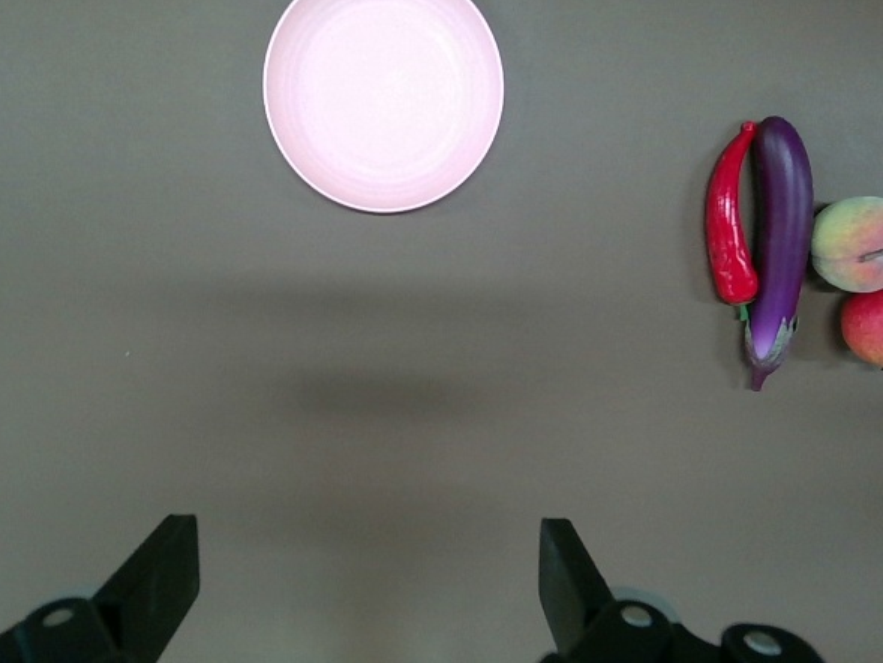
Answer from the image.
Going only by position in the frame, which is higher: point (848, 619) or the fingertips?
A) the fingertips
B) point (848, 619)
A
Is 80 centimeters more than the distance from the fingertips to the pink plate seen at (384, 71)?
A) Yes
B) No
A
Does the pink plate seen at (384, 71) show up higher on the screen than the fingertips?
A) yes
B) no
A
